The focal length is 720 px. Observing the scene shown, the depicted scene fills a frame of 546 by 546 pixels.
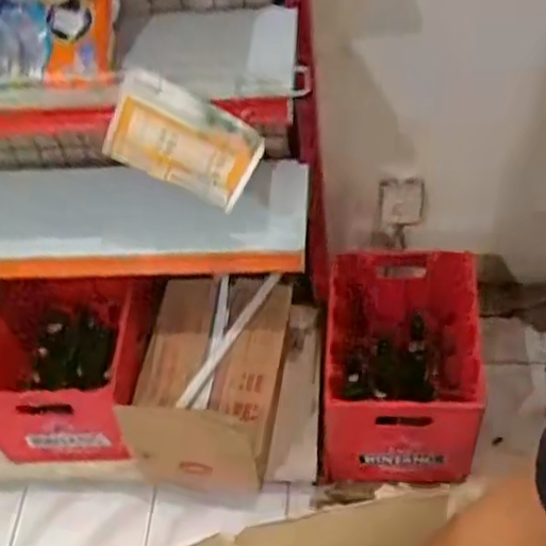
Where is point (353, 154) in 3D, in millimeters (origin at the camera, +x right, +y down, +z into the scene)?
(166, -225, 1497)

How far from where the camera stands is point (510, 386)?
1.660 metres

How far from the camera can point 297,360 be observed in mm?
1600

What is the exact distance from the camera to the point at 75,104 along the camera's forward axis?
3.473 feet

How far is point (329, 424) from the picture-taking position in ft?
4.417

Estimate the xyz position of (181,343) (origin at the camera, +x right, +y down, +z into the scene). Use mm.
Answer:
(-190, 155, 1524)

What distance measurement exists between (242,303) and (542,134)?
2.314ft

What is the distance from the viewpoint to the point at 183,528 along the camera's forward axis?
1461 millimetres

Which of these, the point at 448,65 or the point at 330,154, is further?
the point at 330,154

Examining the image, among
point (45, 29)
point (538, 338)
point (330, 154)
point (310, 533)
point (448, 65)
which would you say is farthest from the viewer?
point (538, 338)

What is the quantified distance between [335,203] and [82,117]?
0.649 m

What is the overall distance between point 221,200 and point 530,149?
766 mm

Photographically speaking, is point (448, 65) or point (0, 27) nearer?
point (0, 27)

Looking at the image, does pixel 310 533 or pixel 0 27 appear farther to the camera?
pixel 0 27

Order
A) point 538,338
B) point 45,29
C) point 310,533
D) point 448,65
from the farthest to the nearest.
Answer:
1. point 538,338
2. point 448,65
3. point 45,29
4. point 310,533

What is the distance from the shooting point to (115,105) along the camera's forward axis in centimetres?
104.6

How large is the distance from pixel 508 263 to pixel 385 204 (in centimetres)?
38.6

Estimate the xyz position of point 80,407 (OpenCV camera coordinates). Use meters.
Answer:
(-0.358, 0.256, 1.337)

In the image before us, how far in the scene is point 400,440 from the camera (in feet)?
4.500

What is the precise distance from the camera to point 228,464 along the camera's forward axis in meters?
1.321

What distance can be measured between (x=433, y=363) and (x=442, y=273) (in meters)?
0.183

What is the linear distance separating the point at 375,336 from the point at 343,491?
0.339 metres

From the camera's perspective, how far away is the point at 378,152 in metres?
1.504
